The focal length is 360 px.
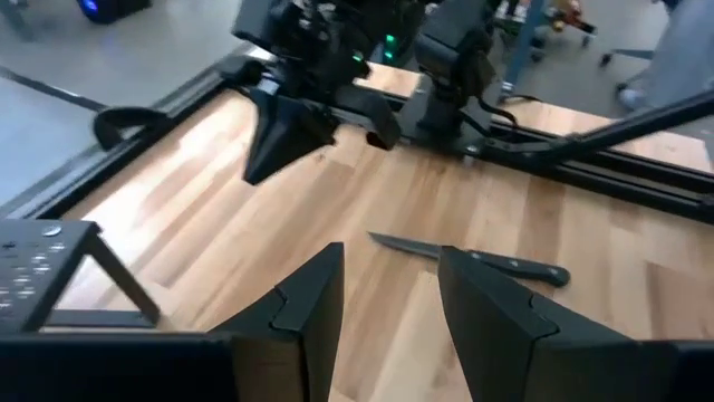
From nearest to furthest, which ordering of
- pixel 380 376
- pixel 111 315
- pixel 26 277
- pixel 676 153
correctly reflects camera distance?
1. pixel 26 277
2. pixel 380 376
3. pixel 111 315
4. pixel 676 153

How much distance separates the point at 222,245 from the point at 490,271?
1.218 feet

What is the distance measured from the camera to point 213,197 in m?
0.454

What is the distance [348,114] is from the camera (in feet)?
0.904

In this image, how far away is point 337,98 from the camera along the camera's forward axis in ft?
0.923

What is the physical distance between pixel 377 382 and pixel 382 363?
0.017 meters

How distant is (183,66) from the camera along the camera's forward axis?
2.418m

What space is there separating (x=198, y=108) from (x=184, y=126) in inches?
1.79

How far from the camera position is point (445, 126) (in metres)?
0.500

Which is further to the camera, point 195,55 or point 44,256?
point 195,55

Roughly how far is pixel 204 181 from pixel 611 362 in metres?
0.491

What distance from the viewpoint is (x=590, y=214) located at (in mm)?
442

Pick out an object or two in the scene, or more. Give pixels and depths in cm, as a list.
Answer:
- knife [529, 269]: 37.5 cm

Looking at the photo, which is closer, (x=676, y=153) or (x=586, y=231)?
(x=586, y=231)

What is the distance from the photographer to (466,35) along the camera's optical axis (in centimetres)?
39.6

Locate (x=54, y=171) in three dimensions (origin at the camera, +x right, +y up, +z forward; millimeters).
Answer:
(-1465, 156, 1713)

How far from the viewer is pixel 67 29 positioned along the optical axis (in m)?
2.785

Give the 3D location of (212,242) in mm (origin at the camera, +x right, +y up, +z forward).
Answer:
(-166, -44, 408)
